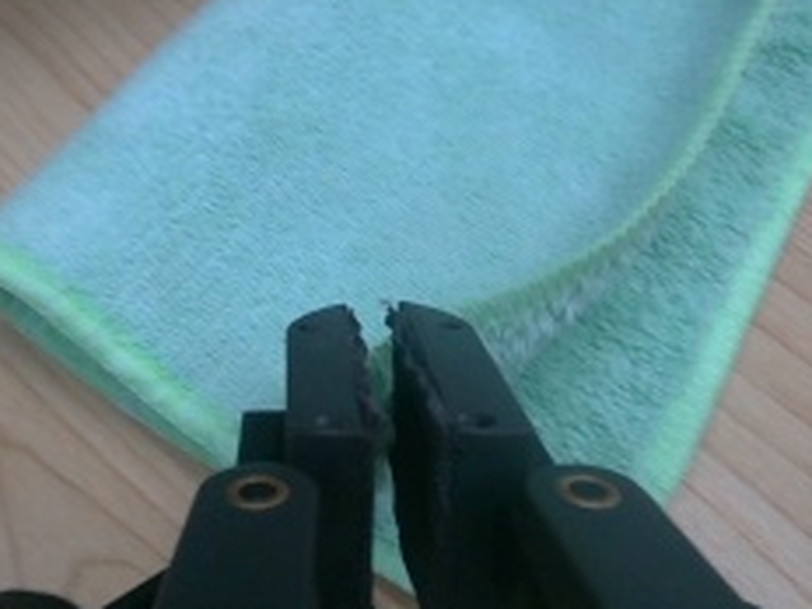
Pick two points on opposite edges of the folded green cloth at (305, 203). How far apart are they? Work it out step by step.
Real size ≈ 16.7 cm
Endpoints: (5, 203), (803, 203)
Apparent size = 803 − 5 = 798 px
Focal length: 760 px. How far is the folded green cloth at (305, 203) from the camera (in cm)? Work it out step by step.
Depth = focal length × real size / apparent size = 760 × 16.7 / 798 = 15.9 cm
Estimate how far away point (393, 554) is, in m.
0.108
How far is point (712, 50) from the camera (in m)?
0.174
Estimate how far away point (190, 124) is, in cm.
16.8
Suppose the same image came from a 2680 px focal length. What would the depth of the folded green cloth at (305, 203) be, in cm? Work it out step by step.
Depth = focal length × real size / apparent size = 2680 × 16.7 / 798 = 56.1 cm
